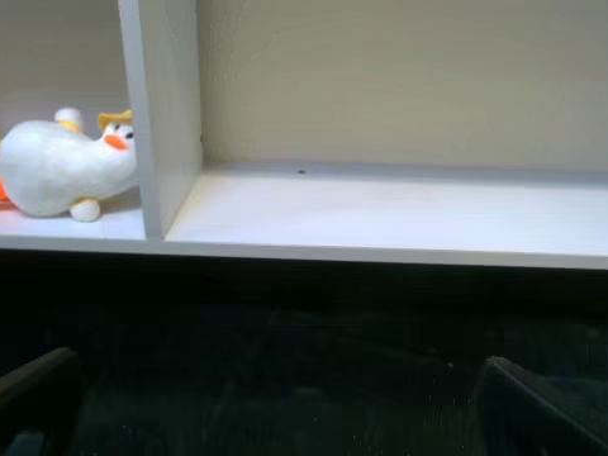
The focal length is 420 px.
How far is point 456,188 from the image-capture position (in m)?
0.442

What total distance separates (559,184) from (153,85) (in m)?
0.425

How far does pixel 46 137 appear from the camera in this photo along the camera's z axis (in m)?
0.309

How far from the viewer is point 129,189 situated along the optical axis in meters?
0.340

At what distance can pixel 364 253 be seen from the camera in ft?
1.040

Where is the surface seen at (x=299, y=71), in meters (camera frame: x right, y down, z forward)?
(-0.005, -0.167, 0.444)

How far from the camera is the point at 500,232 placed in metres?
0.352

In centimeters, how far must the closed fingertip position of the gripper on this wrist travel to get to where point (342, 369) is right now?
23.4

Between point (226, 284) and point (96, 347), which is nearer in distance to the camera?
point (96, 347)

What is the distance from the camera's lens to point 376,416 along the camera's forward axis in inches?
11.09

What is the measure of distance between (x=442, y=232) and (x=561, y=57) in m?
0.262

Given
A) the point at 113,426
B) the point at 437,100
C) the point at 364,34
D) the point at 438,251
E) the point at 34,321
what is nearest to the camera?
the point at 113,426

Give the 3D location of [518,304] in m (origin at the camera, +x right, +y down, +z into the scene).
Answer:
(0.202, 0.073, 0.402)

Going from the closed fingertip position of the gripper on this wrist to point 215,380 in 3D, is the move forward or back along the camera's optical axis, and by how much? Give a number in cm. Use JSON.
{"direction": "forward", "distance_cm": 20.1}

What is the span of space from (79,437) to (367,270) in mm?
295

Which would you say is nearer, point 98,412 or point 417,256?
point 98,412

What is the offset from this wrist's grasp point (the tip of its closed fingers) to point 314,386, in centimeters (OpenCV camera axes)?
(1.3, 8.4, 20.1)

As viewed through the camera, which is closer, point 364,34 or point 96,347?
point 96,347

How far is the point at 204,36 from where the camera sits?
1.384 ft

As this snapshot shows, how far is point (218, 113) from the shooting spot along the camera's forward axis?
0.458m

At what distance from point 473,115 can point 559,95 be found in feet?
0.300

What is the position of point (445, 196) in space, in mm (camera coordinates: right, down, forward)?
(138, -30, 416)

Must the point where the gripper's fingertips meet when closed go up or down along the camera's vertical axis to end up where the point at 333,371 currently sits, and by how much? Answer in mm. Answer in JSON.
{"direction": "down", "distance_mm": 78}

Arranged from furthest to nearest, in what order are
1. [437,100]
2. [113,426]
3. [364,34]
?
[437,100]
[364,34]
[113,426]

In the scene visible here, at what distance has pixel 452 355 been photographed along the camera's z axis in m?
0.338

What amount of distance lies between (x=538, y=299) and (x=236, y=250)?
30.0 cm

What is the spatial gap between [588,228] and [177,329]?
0.362 metres
